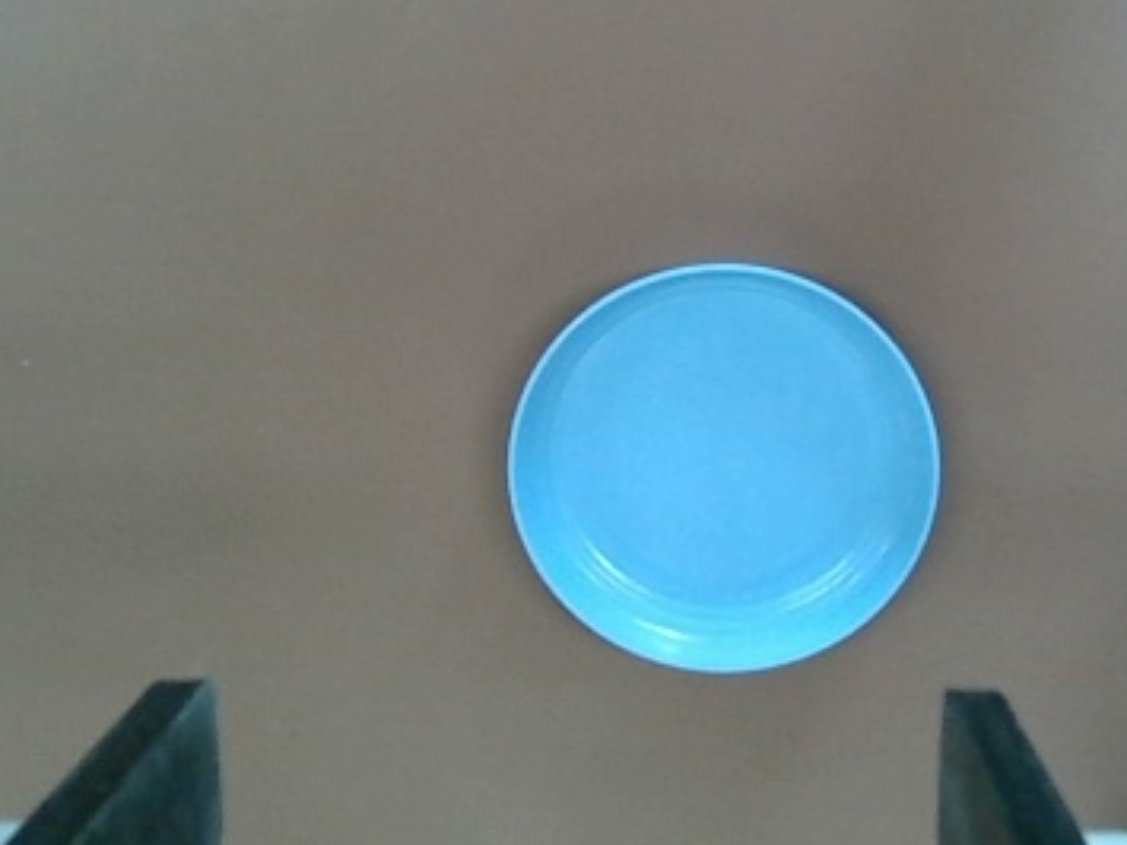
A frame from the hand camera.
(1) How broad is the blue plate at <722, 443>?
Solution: 20.0 centimeters
